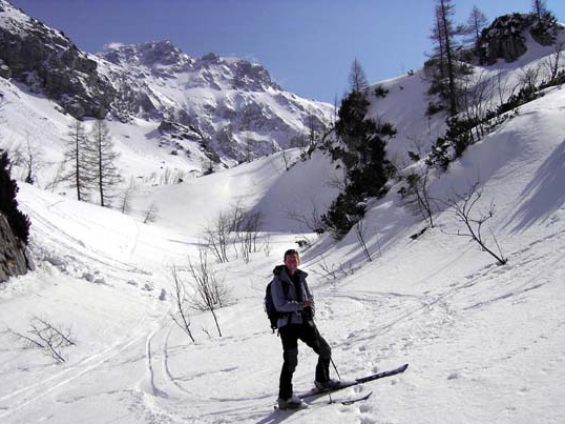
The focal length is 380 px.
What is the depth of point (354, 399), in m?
4.023
